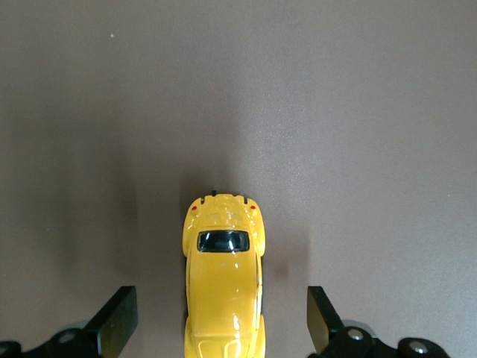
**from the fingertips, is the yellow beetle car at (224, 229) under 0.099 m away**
Yes.

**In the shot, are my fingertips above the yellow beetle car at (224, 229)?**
No.

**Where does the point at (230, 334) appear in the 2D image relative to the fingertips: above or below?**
Below.

